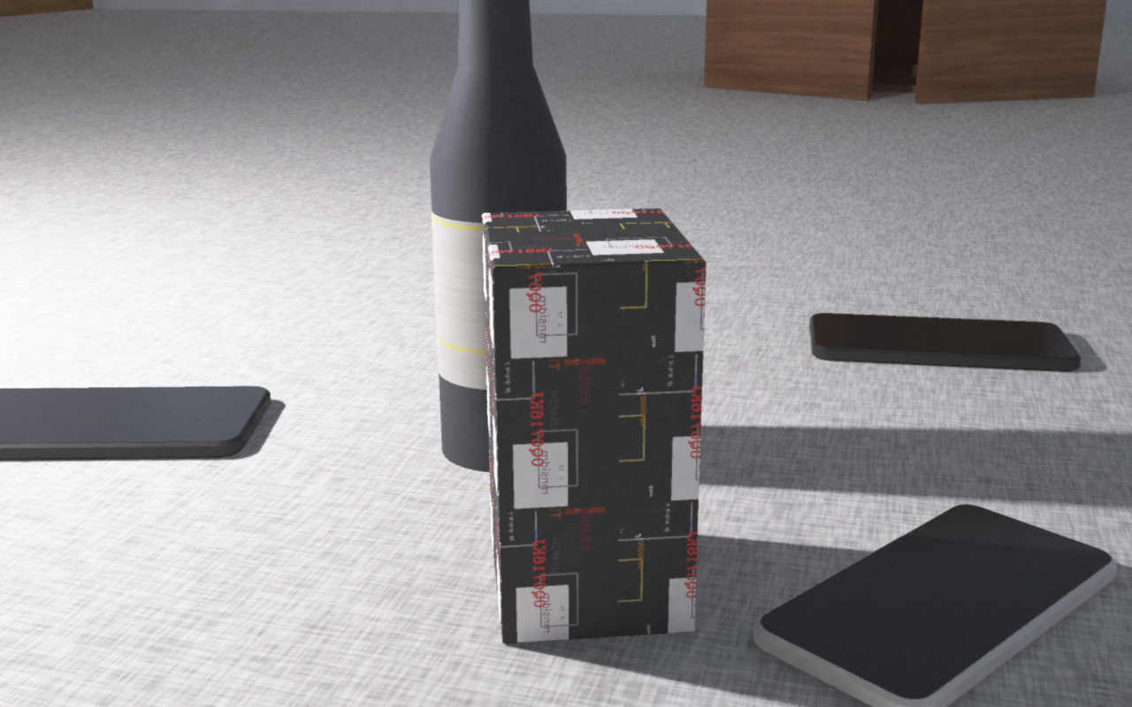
the phone at <942, 342> camera distance: 694 millimetres
3D distance between point <965, 560> and point <962, 361>: 247 millimetres
farther from lens, point <965, 560> or point <1105, 118>: point <1105, 118>
point <179, 22> compared to the box at <593, 421>, nearer: the box at <593, 421>
distance camera to point <569, 179>: 1211 millimetres
point <962, 361> distance from lens: 676 millimetres
point <251, 344> depth: 725 millimetres
depth reading for point <890, 639>: 402 millimetres
